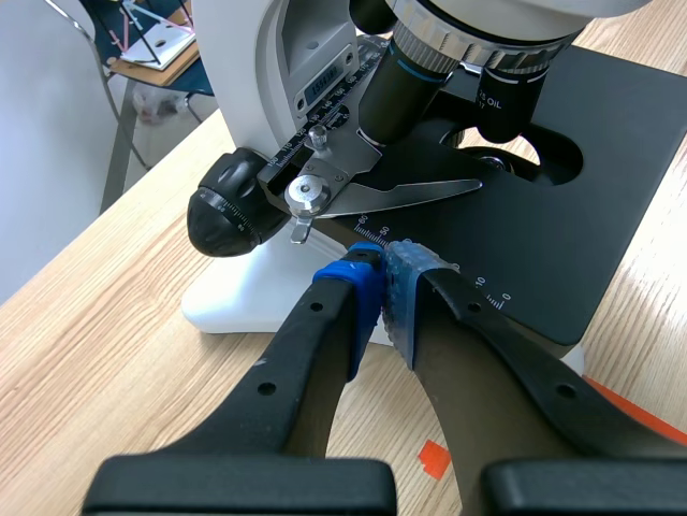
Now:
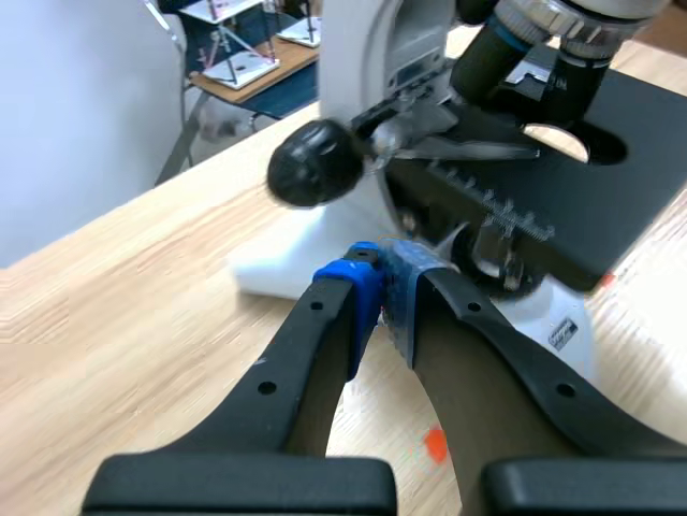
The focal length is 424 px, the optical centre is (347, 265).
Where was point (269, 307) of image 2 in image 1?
[235, 345]
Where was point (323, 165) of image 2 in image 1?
[248, 207]
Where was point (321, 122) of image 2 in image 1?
[235, 154]
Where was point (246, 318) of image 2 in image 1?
[214, 360]
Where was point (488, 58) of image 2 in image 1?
[395, 97]
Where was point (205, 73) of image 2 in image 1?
[124, 57]
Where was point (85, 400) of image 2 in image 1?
[68, 483]
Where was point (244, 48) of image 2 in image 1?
[157, 21]
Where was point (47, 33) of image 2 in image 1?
out of view
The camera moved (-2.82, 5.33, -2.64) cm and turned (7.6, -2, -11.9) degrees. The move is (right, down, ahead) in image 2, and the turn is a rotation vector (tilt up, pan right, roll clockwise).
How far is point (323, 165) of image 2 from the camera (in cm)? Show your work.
In image 1: (248, 207)
Lens distortion: small
Corrected for the turn = (248, 207) rotated by (-7.6, 2, 11.9) degrees = (273, 246)
Parallax in y = 246 − 165 = 81 px
Pixels from centre = 246 − 265 = -19 px
Depth = (focal length × move down − pixels from centre × move ahead) ÷ parallax = (424 × 5.33 − (-19) × (-2.64)) ÷ 81 = (2259.92 − 50.16) ÷ 81 = 2209.76 ÷ 81 = 27.3 cm
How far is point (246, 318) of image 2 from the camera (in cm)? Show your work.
In image 1: (214, 360)
Lens distortion: small
Corrected for the turn = (214, 360) rotated by (-7.6, 2, 11.9) degrees = (203, 390)
Parallax in y = 390 − 318 = 72 px
Pixels from centre = 390 − 265 = 125 px
Depth = (focal length × move down − pixels from centre × move ahead) ÷ parallax = (424 × 5.33 − 125 × (-2.64)) ÷ 72 = (2259.92 − (-330)) ÷ 72 = 2589.92 ÷ 72 = 36.0 cm
